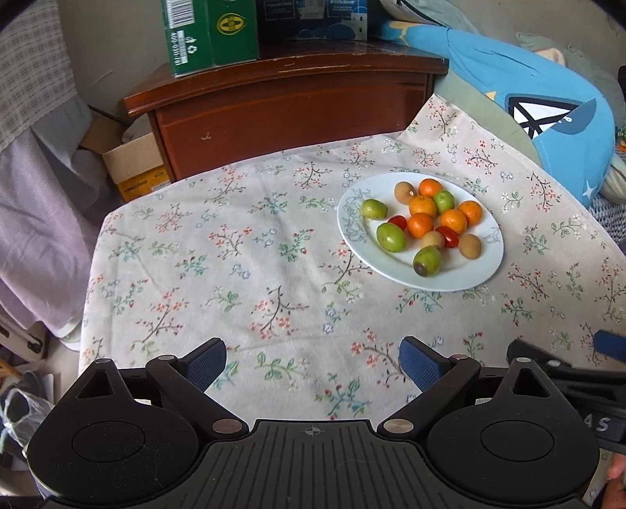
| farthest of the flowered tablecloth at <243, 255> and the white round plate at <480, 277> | the flowered tablecloth |
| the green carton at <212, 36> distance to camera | 25 cm |
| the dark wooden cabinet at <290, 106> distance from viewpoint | 38 cm |
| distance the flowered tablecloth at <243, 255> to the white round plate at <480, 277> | 25 cm |
